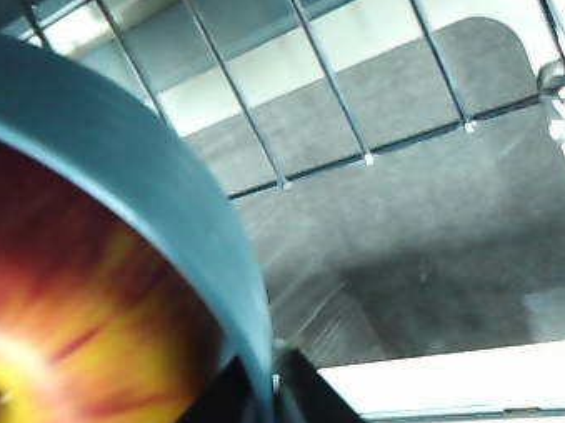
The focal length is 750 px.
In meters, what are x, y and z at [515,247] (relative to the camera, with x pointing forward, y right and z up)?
(0.238, 0.073, -0.011)

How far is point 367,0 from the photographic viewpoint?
22.6cm

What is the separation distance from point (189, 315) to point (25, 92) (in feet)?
0.14

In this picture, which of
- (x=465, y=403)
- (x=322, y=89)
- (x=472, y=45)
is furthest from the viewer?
(x=465, y=403)

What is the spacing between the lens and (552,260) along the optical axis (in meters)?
0.23

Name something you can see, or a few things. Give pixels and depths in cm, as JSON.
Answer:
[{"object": "bowl", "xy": [94, 155], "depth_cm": 10.2}]

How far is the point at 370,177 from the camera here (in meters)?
0.25

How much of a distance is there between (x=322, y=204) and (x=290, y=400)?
15.9 centimetres

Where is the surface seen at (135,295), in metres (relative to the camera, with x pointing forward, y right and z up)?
(0.119, -0.023, -0.013)

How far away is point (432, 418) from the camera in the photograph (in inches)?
11.15

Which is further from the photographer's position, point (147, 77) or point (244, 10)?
point (147, 77)

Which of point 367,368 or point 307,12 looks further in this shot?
point 367,368

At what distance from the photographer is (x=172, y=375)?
12.1 cm

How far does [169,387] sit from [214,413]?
0.02 metres

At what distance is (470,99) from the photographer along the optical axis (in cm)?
22.5

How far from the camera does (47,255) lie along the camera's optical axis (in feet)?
0.38

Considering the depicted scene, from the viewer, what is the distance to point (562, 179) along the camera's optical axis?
0.22m

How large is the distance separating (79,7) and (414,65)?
12.7cm
